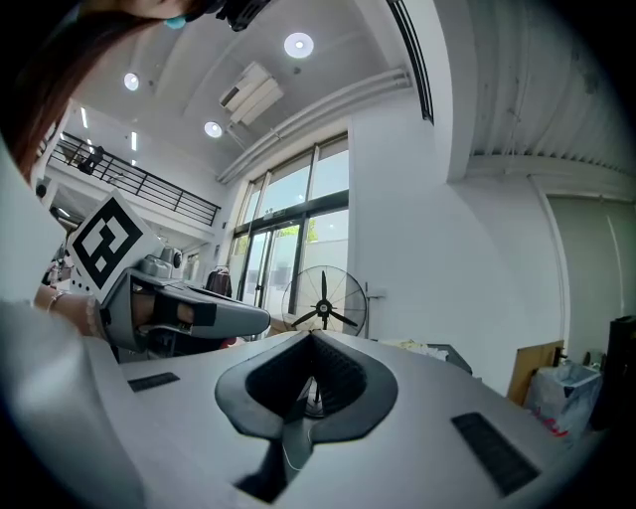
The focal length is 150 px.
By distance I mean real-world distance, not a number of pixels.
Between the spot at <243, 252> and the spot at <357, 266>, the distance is 9 ft.
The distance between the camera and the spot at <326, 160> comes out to 9 ft.
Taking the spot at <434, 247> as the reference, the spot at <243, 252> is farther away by 7 ft.
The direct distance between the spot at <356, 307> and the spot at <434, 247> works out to 3 ft.
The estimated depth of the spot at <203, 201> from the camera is 13 ft.
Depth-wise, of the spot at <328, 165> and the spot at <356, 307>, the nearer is the spot at <356, 307>.
